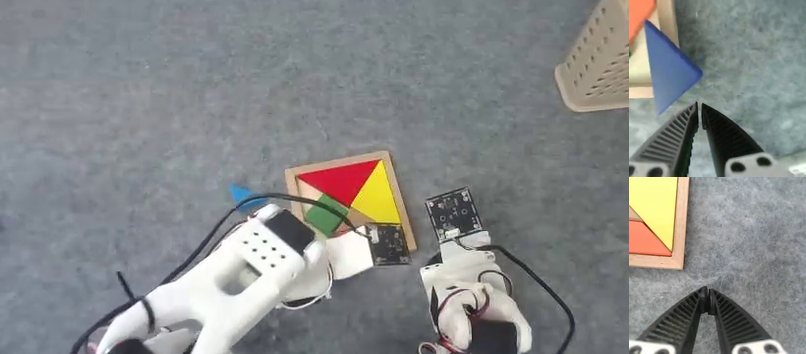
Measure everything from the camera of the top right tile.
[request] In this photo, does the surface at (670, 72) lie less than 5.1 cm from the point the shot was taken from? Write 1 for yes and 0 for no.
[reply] 0
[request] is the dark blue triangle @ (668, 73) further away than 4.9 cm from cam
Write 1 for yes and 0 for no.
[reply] 1
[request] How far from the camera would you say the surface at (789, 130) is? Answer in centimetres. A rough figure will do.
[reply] ~16 cm
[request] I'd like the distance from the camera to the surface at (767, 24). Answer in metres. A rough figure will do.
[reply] ~0.11 m
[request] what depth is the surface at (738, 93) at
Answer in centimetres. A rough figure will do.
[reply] ~14 cm
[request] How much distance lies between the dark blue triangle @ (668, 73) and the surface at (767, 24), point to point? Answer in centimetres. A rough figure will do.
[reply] ~7 cm
